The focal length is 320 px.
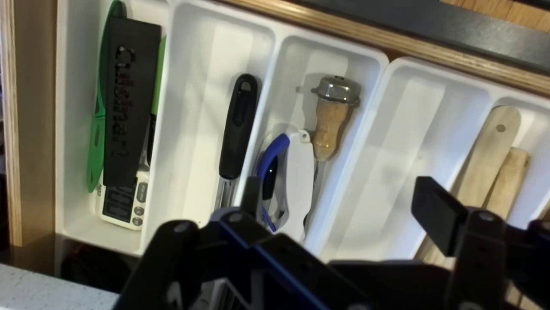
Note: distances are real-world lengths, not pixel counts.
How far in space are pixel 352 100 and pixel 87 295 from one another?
0.291 meters

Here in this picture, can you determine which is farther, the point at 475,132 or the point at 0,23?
the point at 475,132

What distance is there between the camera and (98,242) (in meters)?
0.361

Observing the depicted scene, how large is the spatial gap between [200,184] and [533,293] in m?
0.323

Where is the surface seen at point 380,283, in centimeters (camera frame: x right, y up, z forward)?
(2.9, -3.5, 8.7)

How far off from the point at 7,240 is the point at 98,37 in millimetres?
235

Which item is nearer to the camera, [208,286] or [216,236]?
[216,236]

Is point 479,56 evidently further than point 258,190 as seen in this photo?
Yes

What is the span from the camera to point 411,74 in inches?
12.41

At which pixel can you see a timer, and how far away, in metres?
[122,206], 0.378 metres

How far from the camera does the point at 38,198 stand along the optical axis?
1.056ft

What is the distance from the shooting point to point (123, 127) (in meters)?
0.334

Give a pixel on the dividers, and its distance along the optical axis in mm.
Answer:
[266, 86], 286 mm

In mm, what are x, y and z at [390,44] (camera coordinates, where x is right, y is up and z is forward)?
(84, 82, 232)

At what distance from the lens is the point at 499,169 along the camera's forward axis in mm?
332

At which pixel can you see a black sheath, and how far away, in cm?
(129, 99), 32.5 cm

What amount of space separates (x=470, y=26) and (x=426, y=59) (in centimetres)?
6.4

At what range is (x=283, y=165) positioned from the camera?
34.7 centimetres

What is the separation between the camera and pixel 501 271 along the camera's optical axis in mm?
84

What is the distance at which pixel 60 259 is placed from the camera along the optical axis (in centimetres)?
37.1
